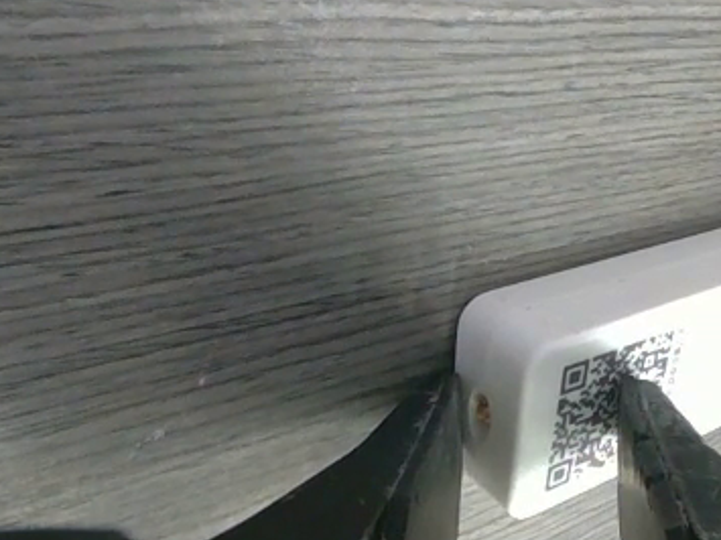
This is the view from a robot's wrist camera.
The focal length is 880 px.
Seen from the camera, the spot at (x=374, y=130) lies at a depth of 11.7 cm.
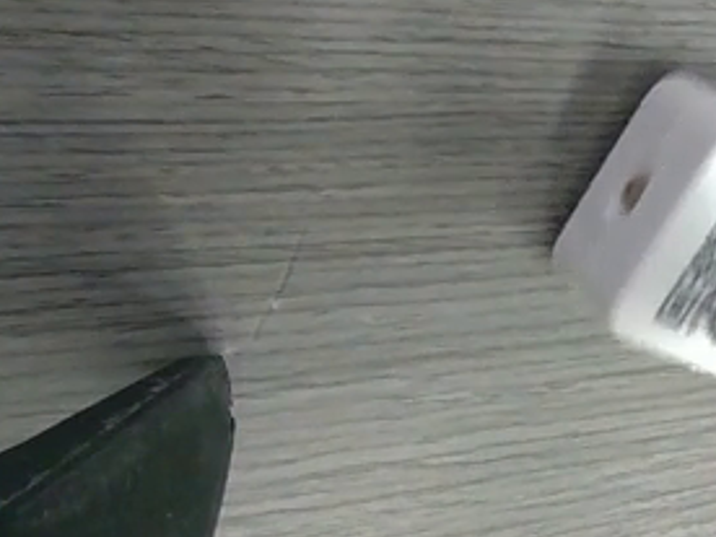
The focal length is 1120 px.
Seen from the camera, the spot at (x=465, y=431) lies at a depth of 17.7 cm.
